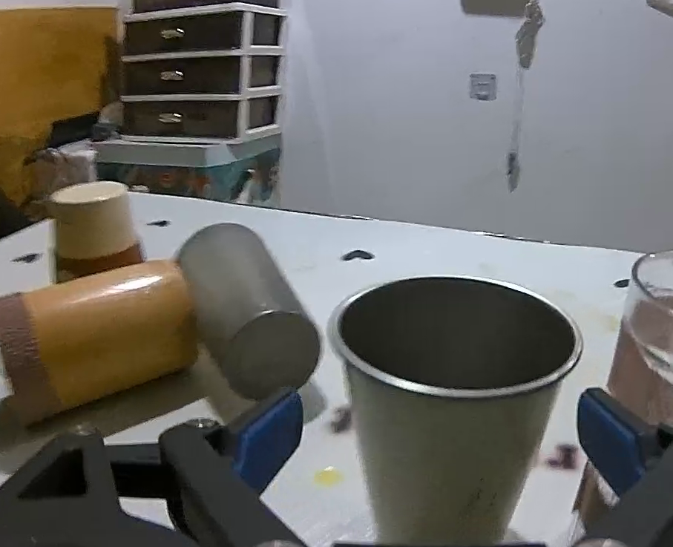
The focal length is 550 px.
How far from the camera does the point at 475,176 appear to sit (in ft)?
3.666

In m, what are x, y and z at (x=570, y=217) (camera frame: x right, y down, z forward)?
(0.478, -0.115, 1.063)

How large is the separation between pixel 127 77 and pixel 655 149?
1.126 meters

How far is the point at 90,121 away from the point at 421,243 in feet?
3.689

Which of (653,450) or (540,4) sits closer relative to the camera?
(653,450)

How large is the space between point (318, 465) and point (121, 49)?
1.445m

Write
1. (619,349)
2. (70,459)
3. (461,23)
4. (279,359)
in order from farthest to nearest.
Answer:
(461,23) > (279,359) > (619,349) > (70,459)

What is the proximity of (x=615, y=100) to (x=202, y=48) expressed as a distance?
2.724 feet

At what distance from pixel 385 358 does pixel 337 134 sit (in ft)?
3.458

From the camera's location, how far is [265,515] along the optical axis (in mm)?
67

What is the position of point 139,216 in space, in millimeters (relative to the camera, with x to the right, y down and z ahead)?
(-236, -65, 627)

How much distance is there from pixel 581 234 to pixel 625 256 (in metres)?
0.610

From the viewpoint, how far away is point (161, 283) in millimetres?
300

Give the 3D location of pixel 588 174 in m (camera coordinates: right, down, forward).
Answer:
(0.503, -0.201, 1.019)

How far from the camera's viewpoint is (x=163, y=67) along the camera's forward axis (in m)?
1.064

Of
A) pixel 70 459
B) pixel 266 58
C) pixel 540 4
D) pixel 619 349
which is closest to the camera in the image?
pixel 70 459

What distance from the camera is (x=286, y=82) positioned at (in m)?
1.206

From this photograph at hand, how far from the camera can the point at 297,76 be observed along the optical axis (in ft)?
3.912

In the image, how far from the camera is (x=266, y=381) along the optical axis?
29.4cm

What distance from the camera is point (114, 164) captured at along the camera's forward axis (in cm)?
111.1

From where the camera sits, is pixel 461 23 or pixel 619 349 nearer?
pixel 619 349

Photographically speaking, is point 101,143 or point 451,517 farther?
point 101,143

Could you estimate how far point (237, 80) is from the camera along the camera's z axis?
1.027m
